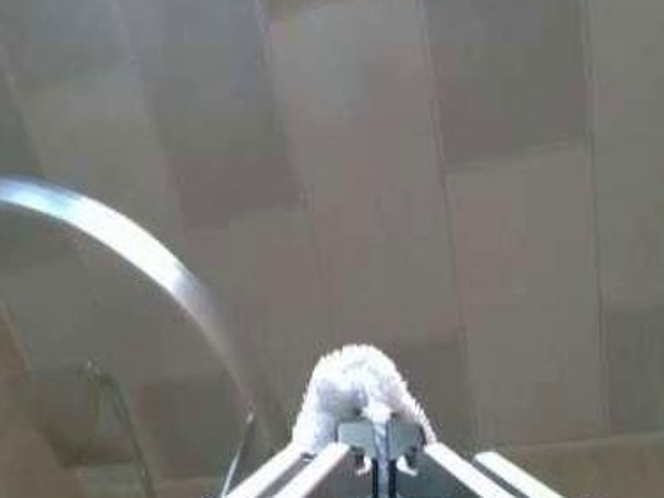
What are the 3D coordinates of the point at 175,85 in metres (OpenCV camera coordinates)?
(-0.294, -0.231, 1.090)

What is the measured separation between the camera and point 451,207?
109.3 centimetres

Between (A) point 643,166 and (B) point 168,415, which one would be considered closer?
(A) point 643,166

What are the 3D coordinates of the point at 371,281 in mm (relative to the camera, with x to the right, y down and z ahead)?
(83, 51, 1187)

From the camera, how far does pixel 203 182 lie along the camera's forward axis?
1.159 meters

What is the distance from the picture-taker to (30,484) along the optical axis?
1392mm

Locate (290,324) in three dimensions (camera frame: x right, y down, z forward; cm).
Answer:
(-9.0, 12.3, 126.1)

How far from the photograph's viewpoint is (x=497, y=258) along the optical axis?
1117 mm

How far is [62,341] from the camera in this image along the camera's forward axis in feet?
4.487

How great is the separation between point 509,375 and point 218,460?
715 millimetres

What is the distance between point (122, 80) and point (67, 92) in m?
0.123

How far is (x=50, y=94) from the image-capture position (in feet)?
3.756

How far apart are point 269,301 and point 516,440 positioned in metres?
0.606

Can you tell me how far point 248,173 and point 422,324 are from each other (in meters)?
0.431

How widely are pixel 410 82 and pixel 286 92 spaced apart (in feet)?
0.742

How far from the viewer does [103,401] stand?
44.06 inches

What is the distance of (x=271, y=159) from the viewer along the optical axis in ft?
3.658

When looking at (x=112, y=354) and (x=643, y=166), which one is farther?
(x=112, y=354)

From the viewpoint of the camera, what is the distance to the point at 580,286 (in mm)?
1113

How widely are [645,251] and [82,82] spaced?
110.7cm
